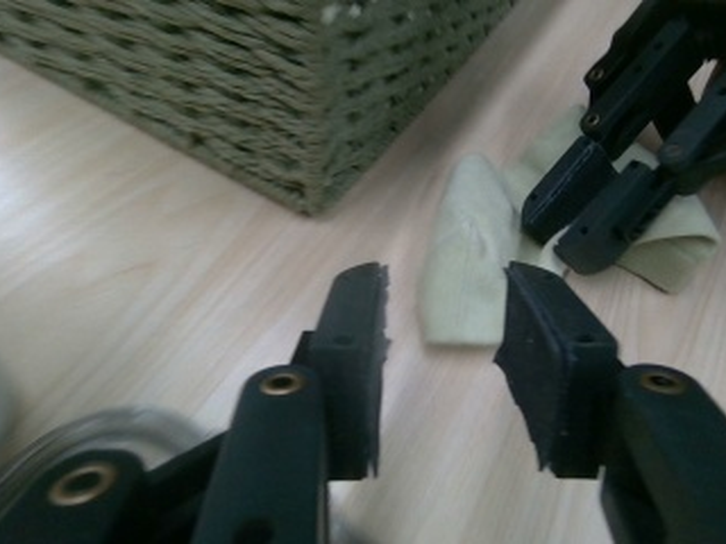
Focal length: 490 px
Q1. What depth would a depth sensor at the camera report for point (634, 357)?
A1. About 16.5 centimetres from the camera.

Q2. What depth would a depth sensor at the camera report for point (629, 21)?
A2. It's 17.9 centimetres away.

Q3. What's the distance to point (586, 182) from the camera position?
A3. About 17.8 centimetres from the camera.

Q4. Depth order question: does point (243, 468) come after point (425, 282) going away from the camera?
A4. no

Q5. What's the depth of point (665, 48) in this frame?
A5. 16.4 centimetres from the camera.

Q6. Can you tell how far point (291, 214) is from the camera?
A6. Somewhere near 19.0 centimetres.

